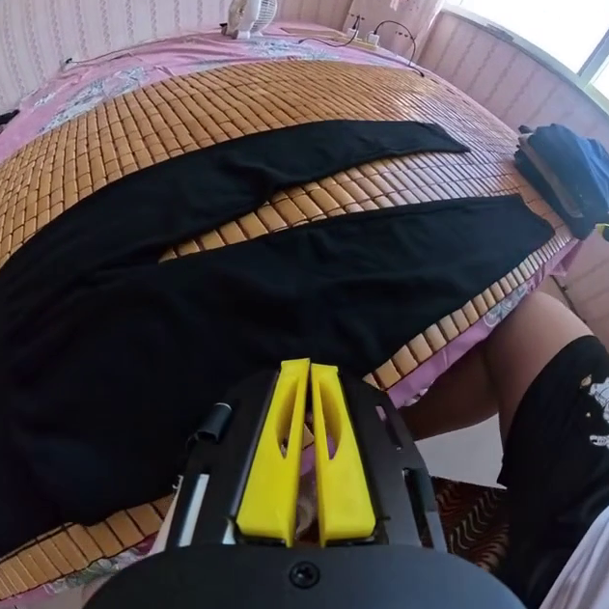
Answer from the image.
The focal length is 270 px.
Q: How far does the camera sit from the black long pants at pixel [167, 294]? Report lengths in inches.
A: Close to 8.9in.
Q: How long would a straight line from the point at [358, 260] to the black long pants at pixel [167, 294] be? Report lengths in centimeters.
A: Estimated: 18.8cm.
